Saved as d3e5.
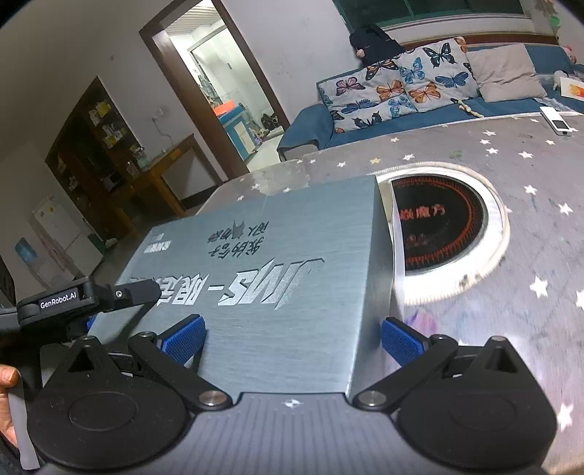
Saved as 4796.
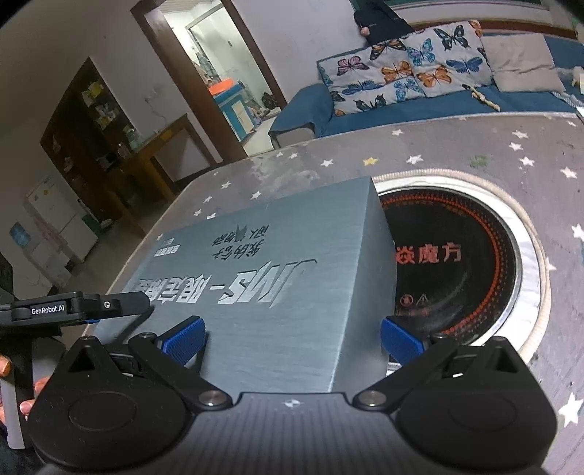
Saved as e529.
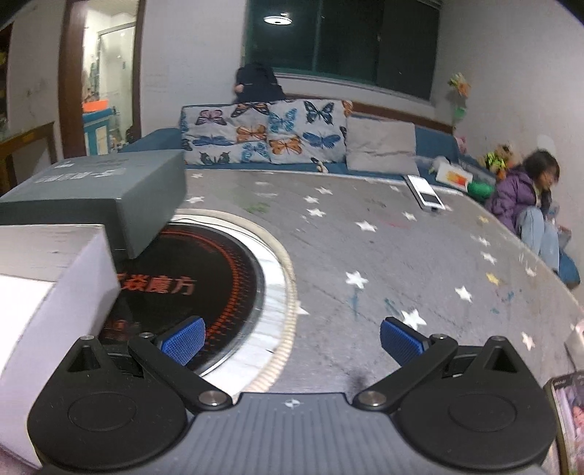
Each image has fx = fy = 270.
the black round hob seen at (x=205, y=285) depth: 0.240m
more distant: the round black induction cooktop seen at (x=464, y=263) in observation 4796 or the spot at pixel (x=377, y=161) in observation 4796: the spot at pixel (x=377, y=161) in observation 4796
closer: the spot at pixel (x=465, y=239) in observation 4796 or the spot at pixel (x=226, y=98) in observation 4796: the spot at pixel (x=465, y=239) in observation 4796
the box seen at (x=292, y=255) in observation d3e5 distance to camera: 0.152m
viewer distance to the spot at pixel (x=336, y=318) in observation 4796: 0.116m
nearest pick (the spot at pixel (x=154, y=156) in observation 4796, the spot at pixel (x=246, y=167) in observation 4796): the spot at pixel (x=246, y=167) in observation 4796
